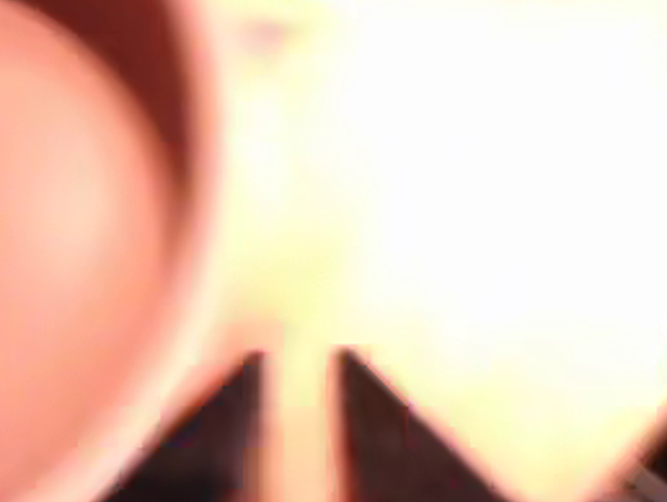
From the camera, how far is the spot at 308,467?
32.9 cm or so.

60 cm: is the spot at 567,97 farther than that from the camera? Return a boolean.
false

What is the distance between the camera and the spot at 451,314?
The camera is 33.4 cm from the spot at 451,314.

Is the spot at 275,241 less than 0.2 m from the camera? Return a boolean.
false

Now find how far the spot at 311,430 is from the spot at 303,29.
Somewhere around 11.5 cm.

